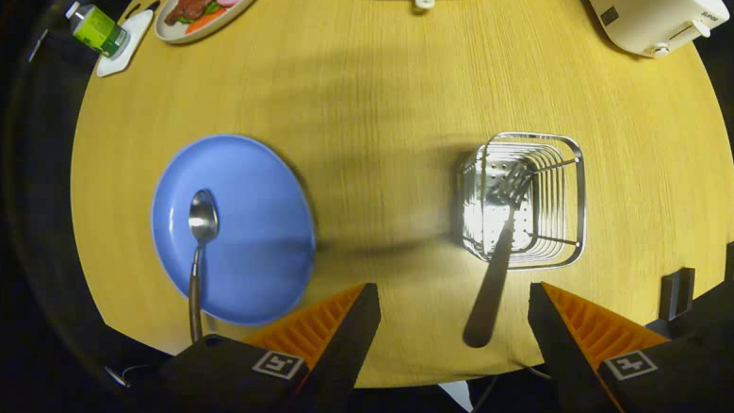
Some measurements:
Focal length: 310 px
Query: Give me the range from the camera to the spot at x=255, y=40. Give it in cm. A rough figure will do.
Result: 31 cm
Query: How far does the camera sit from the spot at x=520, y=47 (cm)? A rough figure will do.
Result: 27 cm
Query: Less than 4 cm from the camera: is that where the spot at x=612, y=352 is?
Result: no
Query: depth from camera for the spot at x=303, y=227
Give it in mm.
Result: 278 mm
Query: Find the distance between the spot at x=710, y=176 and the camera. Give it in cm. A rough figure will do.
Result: 22 cm
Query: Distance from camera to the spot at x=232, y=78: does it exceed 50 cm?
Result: no
